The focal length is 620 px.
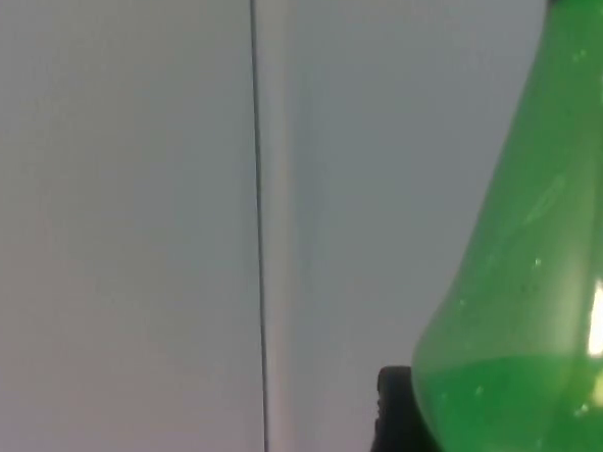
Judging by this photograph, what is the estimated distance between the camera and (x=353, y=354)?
39.6 centimetres

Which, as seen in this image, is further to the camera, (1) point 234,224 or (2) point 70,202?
(1) point 234,224

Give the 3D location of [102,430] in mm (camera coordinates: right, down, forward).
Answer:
(-103, 105, 323)

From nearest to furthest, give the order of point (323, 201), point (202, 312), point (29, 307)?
point (29, 307) < point (202, 312) < point (323, 201)

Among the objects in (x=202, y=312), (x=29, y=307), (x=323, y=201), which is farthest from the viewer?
(x=323, y=201)

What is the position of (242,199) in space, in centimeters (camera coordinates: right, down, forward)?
(-3.3, -1.5, 34.8)

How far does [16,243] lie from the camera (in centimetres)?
29.3

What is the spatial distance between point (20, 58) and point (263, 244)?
155 mm

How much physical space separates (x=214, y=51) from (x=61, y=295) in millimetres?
144

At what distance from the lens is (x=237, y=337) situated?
1.159ft

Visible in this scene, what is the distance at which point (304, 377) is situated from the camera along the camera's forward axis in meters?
0.38

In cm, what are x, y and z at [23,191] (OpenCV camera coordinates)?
(-12.9, -1.6, 29.3)

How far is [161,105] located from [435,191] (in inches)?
7.08

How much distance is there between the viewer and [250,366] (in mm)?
361

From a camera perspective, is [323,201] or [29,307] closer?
[29,307]

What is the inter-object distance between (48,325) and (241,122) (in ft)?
0.46

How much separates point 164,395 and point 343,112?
0.19 metres

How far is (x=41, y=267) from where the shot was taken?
11.76 inches

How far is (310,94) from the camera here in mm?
355

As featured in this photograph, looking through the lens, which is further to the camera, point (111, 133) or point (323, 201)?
point (323, 201)

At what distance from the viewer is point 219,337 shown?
348 millimetres

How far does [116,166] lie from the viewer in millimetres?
309
